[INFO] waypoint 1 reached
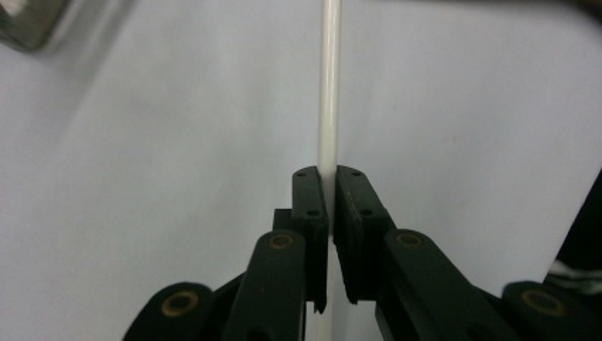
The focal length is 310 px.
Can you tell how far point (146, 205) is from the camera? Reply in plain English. Looking through the camera, point (146, 205) is about 14.5 cm away.
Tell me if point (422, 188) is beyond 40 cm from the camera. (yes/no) no
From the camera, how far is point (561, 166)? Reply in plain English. The camera sees point (561, 166) at a depth of 15.2 cm.
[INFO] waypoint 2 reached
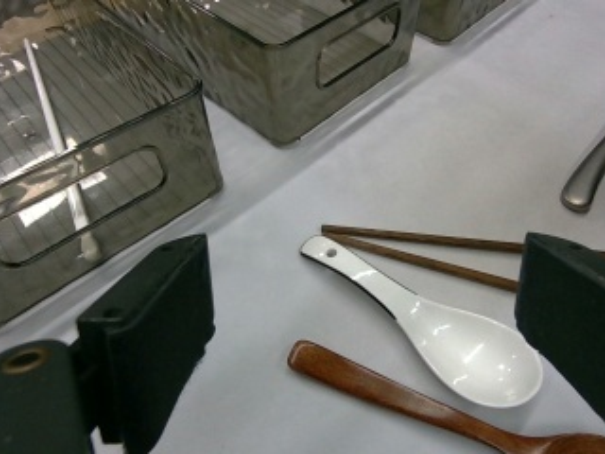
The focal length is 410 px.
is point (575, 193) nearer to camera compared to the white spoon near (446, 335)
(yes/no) no
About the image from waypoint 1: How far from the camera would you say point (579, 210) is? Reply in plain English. By my estimate, point (579, 210) is 16.9 cm from the camera.
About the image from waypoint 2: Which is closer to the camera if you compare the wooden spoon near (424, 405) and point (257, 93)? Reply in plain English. For the wooden spoon near (424, 405) versus point (257, 93), closer to the camera is the wooden spoon near (424, 405).
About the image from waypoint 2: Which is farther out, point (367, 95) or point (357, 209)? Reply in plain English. Of the two, point (367, 95) and point (357, 209), the farther is point (367, 95).
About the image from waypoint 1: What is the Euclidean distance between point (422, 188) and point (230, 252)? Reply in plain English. Point (422, 188) and point (230, 252) sit about 9.7 cm from each other.
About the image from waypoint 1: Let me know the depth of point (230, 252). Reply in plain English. Looking through the camera, point (230, 252) is about 14.6 cm away.
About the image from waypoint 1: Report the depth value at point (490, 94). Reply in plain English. The depth of point (490, 94) is 15.1 cm.
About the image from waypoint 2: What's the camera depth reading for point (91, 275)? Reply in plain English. Point (91, 275) has a depth from the camera of 23.2 cm.
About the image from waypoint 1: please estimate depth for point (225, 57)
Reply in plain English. From where the picture was taken, point (225, 57) is about 14.6 cm away.
